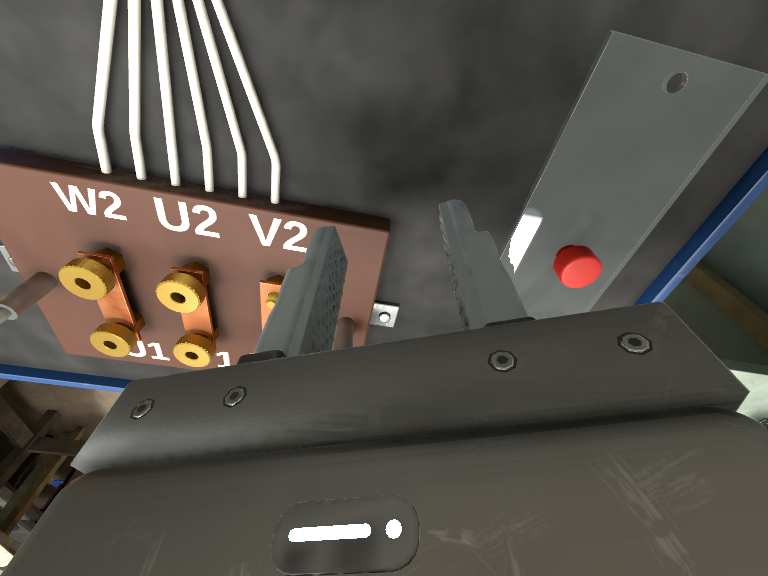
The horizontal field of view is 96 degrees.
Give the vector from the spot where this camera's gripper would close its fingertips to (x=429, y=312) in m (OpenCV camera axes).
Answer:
(0.035, 0.044, 0.133)

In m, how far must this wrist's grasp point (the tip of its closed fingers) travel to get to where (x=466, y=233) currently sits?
0.043

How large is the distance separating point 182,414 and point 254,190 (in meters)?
0.184

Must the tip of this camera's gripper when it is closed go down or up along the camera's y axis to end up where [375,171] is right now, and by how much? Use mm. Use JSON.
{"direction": "up", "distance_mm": 48}

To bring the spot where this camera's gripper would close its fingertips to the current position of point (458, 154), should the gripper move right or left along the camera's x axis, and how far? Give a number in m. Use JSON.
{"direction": "right", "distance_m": 0.042}

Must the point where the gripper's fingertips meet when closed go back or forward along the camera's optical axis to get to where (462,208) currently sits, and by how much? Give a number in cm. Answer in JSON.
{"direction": "back", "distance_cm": 1.9}

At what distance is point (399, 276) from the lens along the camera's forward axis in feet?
0.859

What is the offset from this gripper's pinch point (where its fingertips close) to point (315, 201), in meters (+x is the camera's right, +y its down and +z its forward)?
(-0.048, -0.033, 0.075)

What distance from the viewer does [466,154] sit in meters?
0.205

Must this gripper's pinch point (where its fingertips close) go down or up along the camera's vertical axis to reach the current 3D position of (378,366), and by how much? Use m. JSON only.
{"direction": "down", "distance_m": 0.038}

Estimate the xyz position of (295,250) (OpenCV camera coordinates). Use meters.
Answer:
(-0.058, -0.025, 0.226)

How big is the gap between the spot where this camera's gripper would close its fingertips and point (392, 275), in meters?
0.112

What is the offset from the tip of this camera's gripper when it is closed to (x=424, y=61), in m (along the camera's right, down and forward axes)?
(0.018, -0.093, 0.026)

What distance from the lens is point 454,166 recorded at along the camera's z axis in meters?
0.210

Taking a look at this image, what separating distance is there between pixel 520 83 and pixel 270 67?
13.2 centimetres

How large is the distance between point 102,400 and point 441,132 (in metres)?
2.643

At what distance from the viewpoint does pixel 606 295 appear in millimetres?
270

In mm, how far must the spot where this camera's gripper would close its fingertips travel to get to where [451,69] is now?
100

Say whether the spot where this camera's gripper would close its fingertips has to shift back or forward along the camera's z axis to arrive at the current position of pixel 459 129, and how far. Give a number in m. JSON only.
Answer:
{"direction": "forward", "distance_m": 0.046}

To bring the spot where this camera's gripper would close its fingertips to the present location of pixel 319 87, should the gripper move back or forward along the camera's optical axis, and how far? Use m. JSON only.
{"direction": "forward", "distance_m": 0.034}
